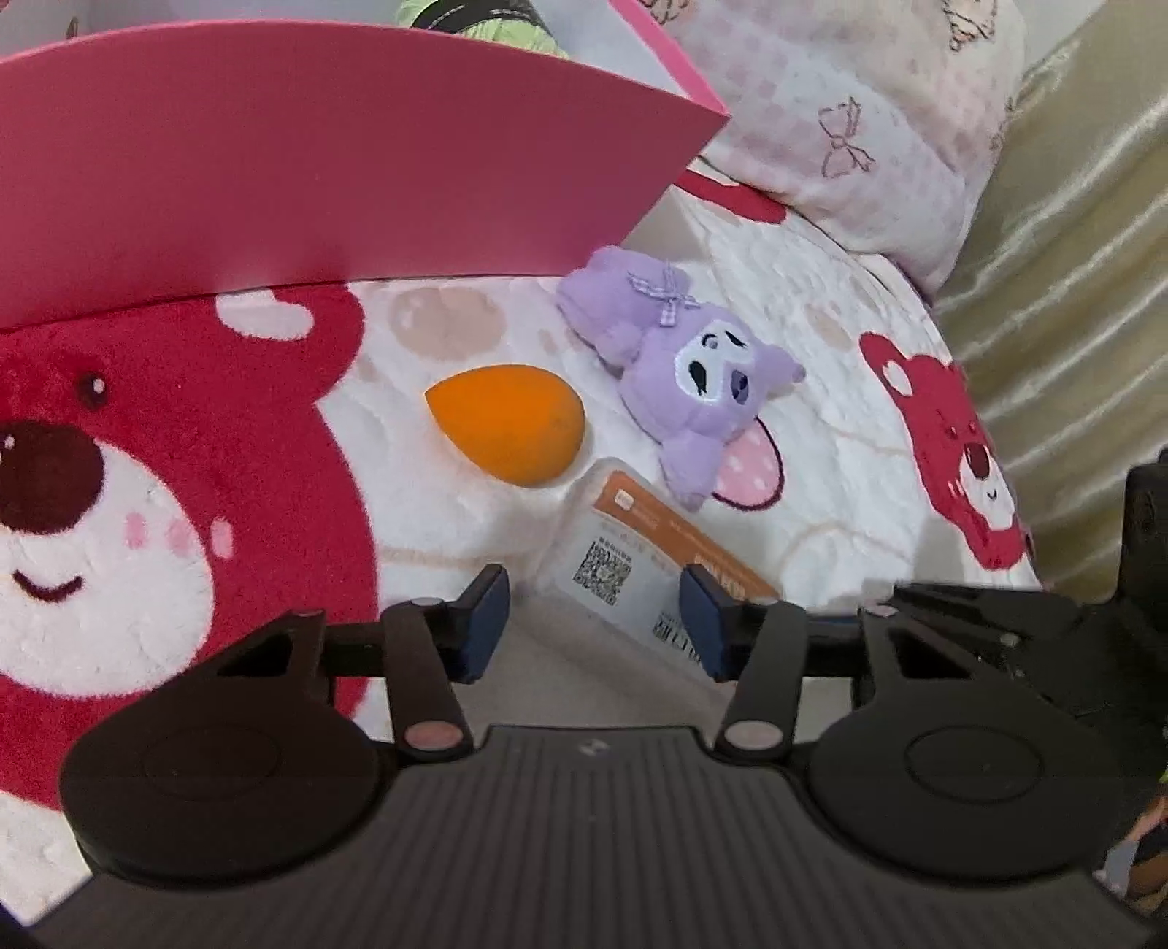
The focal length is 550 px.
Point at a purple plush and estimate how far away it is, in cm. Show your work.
Position in the image: (699, 377)
Endpoints: (560, 287), (741, 433)
Span in pixels = √((741 − 560)² + (433 − 287)²) = 233 px
True span ≈ 9.7 cm
Depth = focal length × true span / span in pixels = 550 × 9.7 / 233 = 22.9 cm
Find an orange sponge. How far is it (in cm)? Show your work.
Position in the image: (517, 420)
Endpoints: (468, 371), (566, 469)
Span in pixels = √((566 − 468)² + (469 − 371)²) = 139 px
True span ≈ 4.6 cm
Depth = focal length × true span / span in pixels = 550 × 4.6 / 139 = 18.2 cm
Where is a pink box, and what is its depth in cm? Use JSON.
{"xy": [172, 159], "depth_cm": 9.9}
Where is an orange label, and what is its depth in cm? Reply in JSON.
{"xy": [626, 502], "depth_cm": 17.3}
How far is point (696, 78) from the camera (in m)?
0.18
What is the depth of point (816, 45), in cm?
31.1
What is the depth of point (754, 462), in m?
0.25
